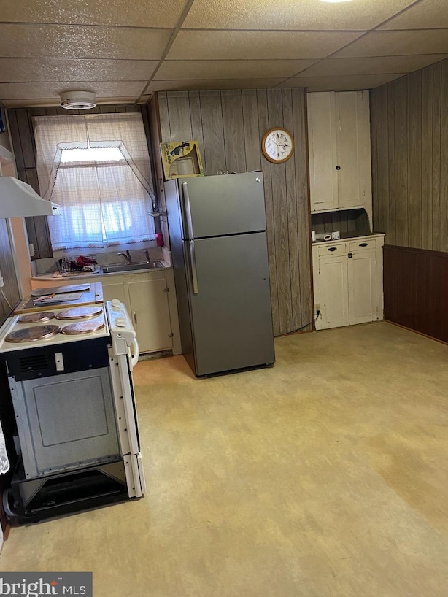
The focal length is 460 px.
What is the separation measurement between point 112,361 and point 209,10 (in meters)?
1.70

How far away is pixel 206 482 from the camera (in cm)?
239

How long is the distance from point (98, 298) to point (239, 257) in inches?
46.1

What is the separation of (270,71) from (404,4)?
1.26m

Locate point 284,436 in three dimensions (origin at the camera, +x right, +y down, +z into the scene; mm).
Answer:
(358, 822, 2743)

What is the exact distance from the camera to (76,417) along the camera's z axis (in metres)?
2.19

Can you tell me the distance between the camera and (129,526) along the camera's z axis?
83.2 inches

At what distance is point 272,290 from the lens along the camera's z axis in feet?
14.5

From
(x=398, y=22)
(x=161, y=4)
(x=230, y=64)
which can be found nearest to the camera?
(x=161, y=4)

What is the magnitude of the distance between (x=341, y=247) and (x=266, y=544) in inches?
125

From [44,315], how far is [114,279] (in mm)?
1441

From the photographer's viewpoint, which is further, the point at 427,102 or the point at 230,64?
the point at 427,102

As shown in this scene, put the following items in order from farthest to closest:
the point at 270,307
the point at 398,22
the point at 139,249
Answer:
the point at 139,249 > the point at 270,307 > the point at 398,22

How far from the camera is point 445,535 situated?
1.90 m

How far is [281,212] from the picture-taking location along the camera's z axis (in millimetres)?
4288

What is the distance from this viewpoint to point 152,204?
4.46 meters

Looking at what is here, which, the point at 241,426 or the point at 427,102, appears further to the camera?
the point at 427,102

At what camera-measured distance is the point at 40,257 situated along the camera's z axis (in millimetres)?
4269

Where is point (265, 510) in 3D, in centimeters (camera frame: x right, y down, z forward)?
(19, 98, 214)

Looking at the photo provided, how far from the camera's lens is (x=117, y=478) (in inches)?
90.0

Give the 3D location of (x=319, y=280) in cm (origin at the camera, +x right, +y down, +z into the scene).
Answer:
(95, -18, 455)

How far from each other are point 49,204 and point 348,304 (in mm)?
3216

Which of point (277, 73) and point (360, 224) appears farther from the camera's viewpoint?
point (360, 224)
